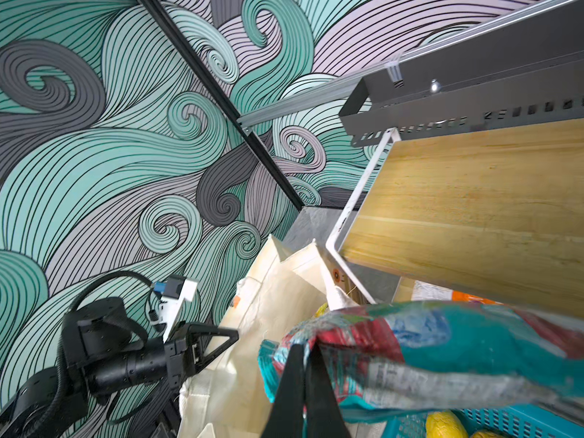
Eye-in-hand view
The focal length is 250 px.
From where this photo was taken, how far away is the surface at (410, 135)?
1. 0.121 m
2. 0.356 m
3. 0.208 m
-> 2
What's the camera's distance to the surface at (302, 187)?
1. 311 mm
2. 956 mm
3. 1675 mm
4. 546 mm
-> 2
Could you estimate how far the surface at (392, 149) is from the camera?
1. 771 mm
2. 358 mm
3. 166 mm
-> 2
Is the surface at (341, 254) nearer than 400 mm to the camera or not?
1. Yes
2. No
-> 1
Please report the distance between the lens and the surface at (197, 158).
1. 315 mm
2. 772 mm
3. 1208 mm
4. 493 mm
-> 2
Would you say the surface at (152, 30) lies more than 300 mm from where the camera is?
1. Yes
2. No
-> 1
